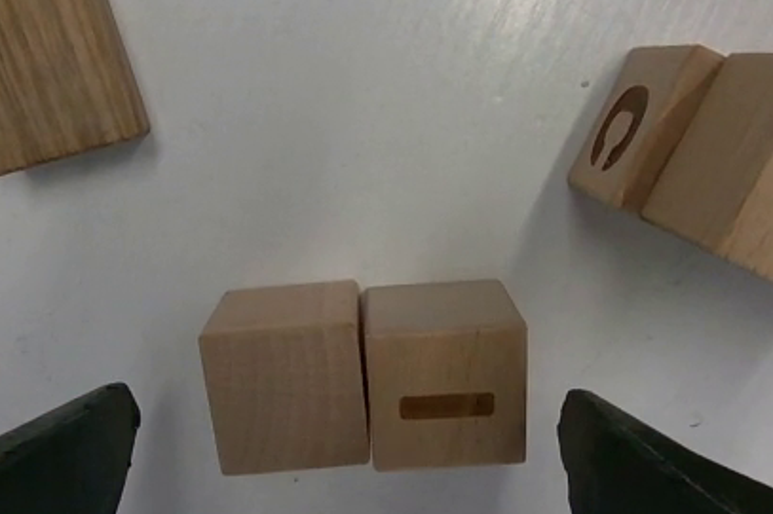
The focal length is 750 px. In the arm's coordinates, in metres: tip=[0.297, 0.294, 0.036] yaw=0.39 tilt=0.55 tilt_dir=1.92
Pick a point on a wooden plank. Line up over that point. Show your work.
Wooden plank: pixel (4, 2)
Where the gripper would land: (343, 403)
Offset right in the picture ≈ -0.061 m
Offset up in the picture ≈ 0.076 m
Picture right, in the arm's axes = (cos(yaw), sin(yaw)) = (cos(0.39), sin(0.39)) = (0.925, 0.380)
Picture up, in the arm's axes = (-sin(yaw), cos(yaw)) = (-0.380, 0.925)
Move = offset right · picture right + offset up · picture up = -0.061 · (0.925, 0.380) + 0.076 · (-0.380, 0.925) = (-0.085, 0.047) m
Goal = tip + move = (0.297, 0.294) + (-0.085, 0.047) = (0.212, 0.341) m
Length of the move = √((-0.085)² + 0.047²) = 0.097 m
Lined up before the move (within 0.02 m)? 0.097 ≥ 0.02, so no
